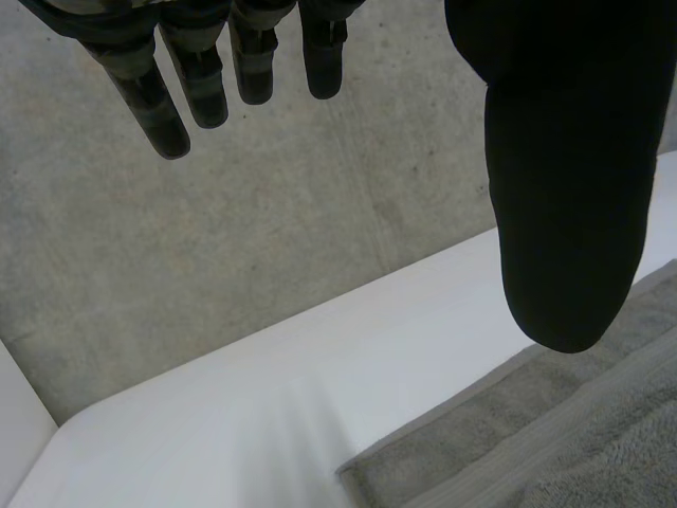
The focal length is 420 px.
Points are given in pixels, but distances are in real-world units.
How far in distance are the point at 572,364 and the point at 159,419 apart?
475mm

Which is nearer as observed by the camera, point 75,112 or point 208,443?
point 208,443

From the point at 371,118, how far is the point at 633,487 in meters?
0.57

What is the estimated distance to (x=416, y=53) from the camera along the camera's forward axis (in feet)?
2.18

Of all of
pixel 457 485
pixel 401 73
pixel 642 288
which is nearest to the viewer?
pixel 457 485

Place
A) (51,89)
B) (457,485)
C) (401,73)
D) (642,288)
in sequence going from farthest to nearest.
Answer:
(401,73) → (51,89) → (642,288) → (457,485)

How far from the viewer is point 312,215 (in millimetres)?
671

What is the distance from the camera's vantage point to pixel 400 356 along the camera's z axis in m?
0.47

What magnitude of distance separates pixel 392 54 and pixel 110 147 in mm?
445

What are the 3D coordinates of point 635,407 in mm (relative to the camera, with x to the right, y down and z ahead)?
(216, 110, 301)

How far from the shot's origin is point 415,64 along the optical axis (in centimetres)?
66.7

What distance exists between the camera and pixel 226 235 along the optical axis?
2.104 feet

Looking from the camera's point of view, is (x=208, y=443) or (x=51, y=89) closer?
(x=208, y=443)

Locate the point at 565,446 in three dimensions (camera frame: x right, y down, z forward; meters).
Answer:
(0.160, 0.133, 0.291)

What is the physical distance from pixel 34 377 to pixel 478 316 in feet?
2.08

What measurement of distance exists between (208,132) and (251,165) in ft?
0.25

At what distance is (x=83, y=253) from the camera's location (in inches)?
23.36

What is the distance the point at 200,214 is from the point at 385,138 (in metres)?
0.32

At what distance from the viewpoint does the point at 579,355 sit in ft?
1.21

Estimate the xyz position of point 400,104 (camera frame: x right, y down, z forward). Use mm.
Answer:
(99, -249, 674)

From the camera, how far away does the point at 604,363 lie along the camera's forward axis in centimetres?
35.1

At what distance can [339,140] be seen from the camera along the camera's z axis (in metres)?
0.66

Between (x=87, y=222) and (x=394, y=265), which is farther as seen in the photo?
(x=394, y=265)
